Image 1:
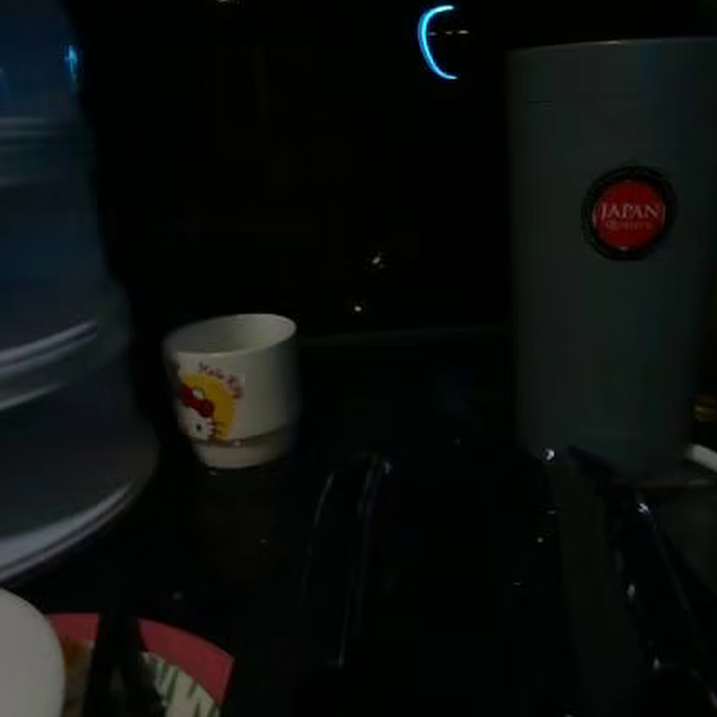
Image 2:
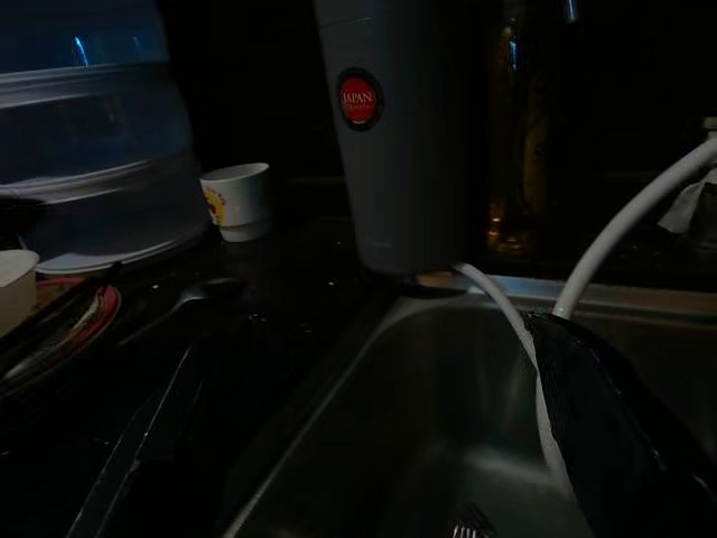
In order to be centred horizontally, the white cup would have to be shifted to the right.
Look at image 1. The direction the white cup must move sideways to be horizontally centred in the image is right.
